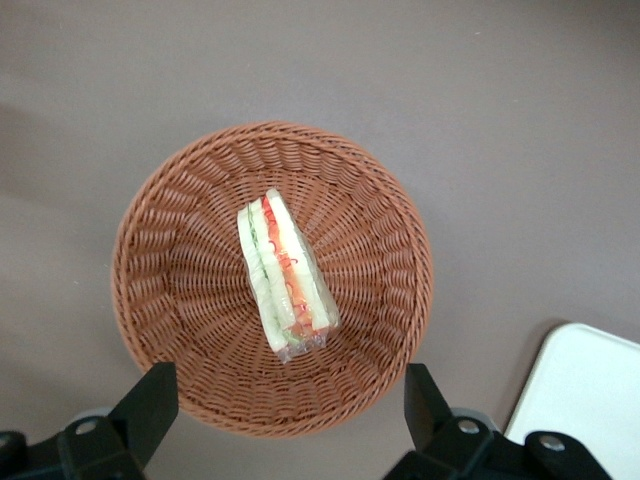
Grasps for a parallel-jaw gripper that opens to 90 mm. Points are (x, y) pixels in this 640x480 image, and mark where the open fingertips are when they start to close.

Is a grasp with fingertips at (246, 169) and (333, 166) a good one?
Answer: No

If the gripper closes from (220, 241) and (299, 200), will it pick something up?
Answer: No

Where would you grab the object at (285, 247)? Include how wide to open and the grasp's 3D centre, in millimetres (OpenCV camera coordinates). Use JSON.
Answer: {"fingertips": [[243, 307], [344, 302]], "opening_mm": 81, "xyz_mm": [-22, 47, 309]}

